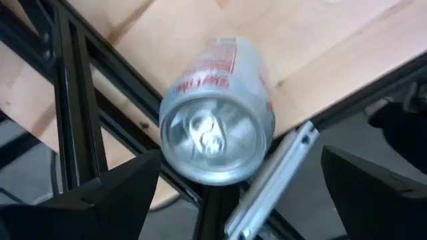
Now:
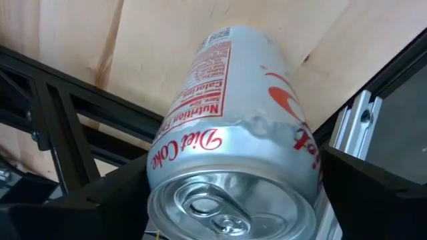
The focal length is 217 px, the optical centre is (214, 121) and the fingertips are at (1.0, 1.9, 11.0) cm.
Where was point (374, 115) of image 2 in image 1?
[310, 141]
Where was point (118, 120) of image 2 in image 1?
[115, 73]
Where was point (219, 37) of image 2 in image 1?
[229, 41]
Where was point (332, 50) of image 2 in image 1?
[299, 84]
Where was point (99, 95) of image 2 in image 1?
[107, 48]
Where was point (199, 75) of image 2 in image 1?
[215, 55]
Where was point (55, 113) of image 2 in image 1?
[72, 44]
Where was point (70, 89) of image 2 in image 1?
[86, 33]
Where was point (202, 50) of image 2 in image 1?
[215, 44]
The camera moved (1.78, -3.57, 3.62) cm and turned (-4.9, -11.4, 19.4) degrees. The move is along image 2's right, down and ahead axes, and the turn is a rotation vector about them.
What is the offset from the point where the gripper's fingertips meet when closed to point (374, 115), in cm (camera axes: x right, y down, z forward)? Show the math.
Match in image 1: (310, 141)
Lens distortion: small
Without the rotation = (310, 141) rotated by (4.9, 11.4, -19.4) degrees = (365, 79)
Shift in y = 79 − 115 = -36 px
Pixels from centre = 79 − 121 = -42 px
Depth = (focal length × move down − pixels from centre × move ahead) ÷ shift = (217 × (-3.57) − (-42) × 3.62) ÷ (-36) = (-774.69 − (-152.04)) ÷ (-36) = -622.65 ÷ (-36) = 17.3 cm
Right of the camera = (x − centre x) × depth ÷ focal length = (374 − 214) × 17.3 ÷ 217 = 12.8 cm
Down from the camera = (y − centre y) × depth ÷ focal length = (115 − 121) × 17.3 ÷ 217 = -0.5 cm
Offset = (right, down, depth) − fingertips = (12.8, -0.5, 17.3) − (1.0, 1.9, 11.0) = (11.8, -2.4, 6.3) cm
Would the fingertips close on that exact spot? no
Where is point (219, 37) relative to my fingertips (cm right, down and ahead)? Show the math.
Match in image 1: (229, 41)
Lens distortion: small
Without the rotation = (229, 41) rotated by (4.9, 11.4, -19.4) degrees = (241, 9)
Shift in y = 9 − 37 = -28 px
Pixels from centre = 9 − 121 = -112 px
Depth = (focal length × move down − pixels from centre × move ahead) ÷ shift = (217 × (-3.57) − (-112) × 3.62) ÷ (-28) = (-774.69 − (-405.44)) ÷ (-28) = -369.25 ÷ (-28) = 13.2 cm
Right of the camera = (x − centre x) × depth ÷ focal length = (219 − 214) × 13.2 ÷ 217 = 0.3 cm
Down from the camera = (y − centre y) × depth ÷ focal length = (37 − 121) × 13.2 ÷ 217 = -5.1 cm
Offset = (right, down, depth) − fingertips = (0.3, -5.1, 13.2) − (1.0, 1.9, 11.0) = (-0.7, -7.0, 2.2) cm
Would the fingertips close on that exact spot? no
